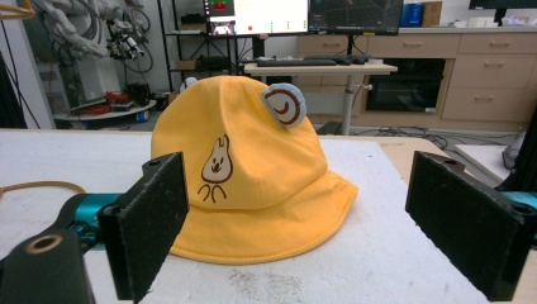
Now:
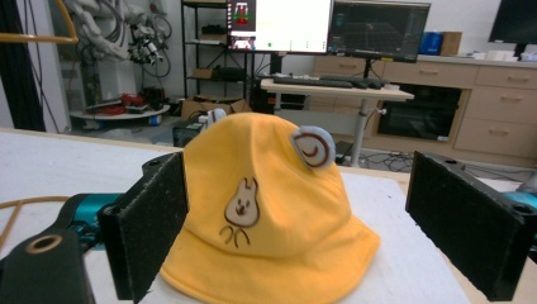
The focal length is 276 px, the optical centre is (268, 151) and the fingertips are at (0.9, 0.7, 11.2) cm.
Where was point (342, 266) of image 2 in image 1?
[321, 215]
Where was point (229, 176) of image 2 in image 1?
[204, 139]
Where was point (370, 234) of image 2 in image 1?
[347, 186]
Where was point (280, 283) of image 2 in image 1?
[260, 233]
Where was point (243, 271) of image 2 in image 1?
[223, 226]
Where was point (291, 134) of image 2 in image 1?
[262, 93]
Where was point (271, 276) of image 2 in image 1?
[251, 228]
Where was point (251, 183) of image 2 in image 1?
[223, 140]
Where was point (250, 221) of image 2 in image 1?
[224, 175]
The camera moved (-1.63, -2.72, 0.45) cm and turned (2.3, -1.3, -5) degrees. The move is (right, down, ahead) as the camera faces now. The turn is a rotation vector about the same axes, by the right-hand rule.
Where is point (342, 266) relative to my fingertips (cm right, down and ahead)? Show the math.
In image 1: (321, 215)
Lens distortion: small
With the camera's turn undone = (321, 215) rotated by (-2.3, 1.3, 5) degrees = (322, 232)
Parallax in y = 232 - 266 = -34 px
Pixels from centre = 232 - 151 = 81 px
Depth = (focal length * move down - pixels from centre * move ahead) / parallax = (276 * (-2.72) - 81 * 0.45) / (-34) = (-750.72 - 36.45) / (-34) = -787.17 / (-34) = 23.2 cm
Right of the camera = (x - centre x) * depth / focal length = (342 - 268) * 23.2 / 276 = 6.2 cm
Down from the camera = (y - centre y) * depth / focal length = (266 - 151) * 23.2 / 276 = 9.7 cm
From the fingertips = (right, down, depth) - fingertips = (6.2, 9.7, 23.2) - (0.9, 0.7, 11.2) = (5.3, 9.0, 12.0) cm
Between the fingers? no
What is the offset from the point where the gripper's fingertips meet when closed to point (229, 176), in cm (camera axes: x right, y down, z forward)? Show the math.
In image 1: (204, 139)
Lens distortion: small
With the camera's turn undone = (204, 139) rotated by (-2.3, 1.3, 5) degrees = (211, 145)
Parallax in y = 145 - 176 = -31 px
Pixels from centre = 145 - 151 = -6 px
Depth = (focal length * move down - pixels from centre * move ahead) / parallax = (276 * (-2.72) - (-6) * 0.45) / (-31) = (-750.72 - (-2.7)) / (-31) = -748.02 / (-31) = 24.1 cm
Right of the camera = (x - centre x) * depth / focal length = (229 - 268) * 24.1 / 276 = -3.4 cm
Down from the camera = (y - centre y) * depth / focal length = (176 - 151) * 24.1 / 276 = 2.2 cm
From the fingertips = (right, down, depth) - fingertips = (-3.4, 2.2, 24.1) - (0.9, 0.7, 11.2) = (-4.3, 1.5, 12.9) cm
Between the fingers? no
